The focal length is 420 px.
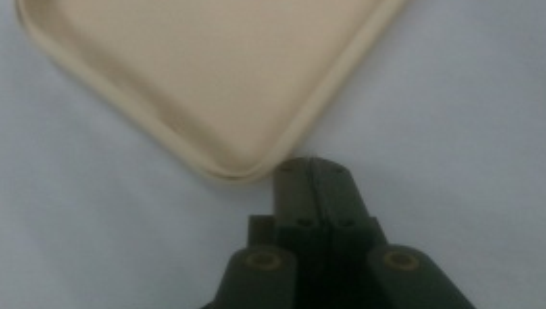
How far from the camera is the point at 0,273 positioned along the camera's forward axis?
0.122m

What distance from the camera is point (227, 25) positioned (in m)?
0.107

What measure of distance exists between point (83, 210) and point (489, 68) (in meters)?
0.111

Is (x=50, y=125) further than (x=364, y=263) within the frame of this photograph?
Yes

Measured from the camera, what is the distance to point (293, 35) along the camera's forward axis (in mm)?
105

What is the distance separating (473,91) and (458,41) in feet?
0.040

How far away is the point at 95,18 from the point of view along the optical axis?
111mm

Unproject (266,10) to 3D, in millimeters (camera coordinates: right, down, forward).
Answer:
(-2, -36, 106)

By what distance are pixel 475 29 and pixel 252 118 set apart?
0.186 feet

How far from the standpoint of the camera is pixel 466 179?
0.100m

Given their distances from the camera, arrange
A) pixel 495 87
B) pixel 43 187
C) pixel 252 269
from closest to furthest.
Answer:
pixel 252 269 < pixel 495 87 < pixel 43 187

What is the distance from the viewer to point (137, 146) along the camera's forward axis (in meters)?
0.113

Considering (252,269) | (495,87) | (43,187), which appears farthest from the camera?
(43,187)

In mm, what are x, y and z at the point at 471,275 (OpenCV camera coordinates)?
(50, 30, 104)

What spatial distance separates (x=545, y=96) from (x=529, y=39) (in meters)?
0.014

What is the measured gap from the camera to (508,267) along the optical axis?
0.335 feet

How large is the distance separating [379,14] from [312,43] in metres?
0.017

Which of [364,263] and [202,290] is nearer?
[364,263]

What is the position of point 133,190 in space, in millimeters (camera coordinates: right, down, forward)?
(-38, 10, 114)

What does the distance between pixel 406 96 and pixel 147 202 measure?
73 millimetres

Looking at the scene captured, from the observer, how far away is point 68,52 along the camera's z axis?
112 millimetres

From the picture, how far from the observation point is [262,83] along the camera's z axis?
0.108m

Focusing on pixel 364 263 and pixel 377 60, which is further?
pixel 377 60
